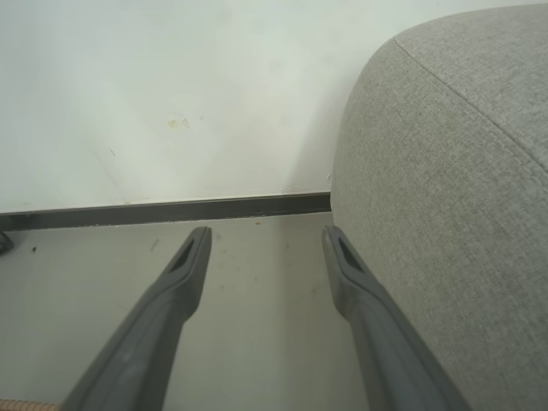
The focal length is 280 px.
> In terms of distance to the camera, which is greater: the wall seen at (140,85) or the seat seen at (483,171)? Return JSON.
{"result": "wall"}
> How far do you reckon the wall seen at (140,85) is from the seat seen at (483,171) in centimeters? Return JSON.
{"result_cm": 41.6}
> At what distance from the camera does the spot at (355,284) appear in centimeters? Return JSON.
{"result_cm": 7.9}
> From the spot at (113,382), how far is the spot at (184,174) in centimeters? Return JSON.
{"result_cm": 46.9}
